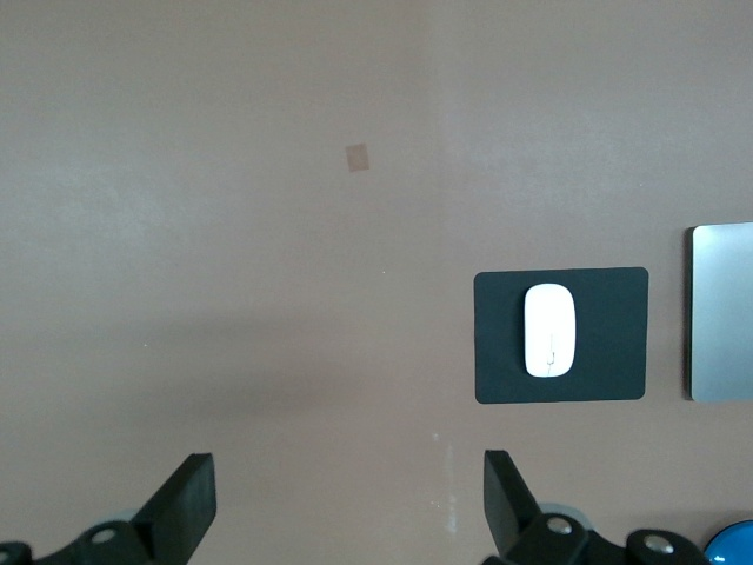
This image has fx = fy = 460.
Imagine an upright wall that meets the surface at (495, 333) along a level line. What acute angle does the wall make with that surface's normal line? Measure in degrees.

0

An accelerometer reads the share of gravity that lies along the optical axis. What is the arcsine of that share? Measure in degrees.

83

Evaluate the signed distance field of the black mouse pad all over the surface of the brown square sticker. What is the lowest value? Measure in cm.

17.9

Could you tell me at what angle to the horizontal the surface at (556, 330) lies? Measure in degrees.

2

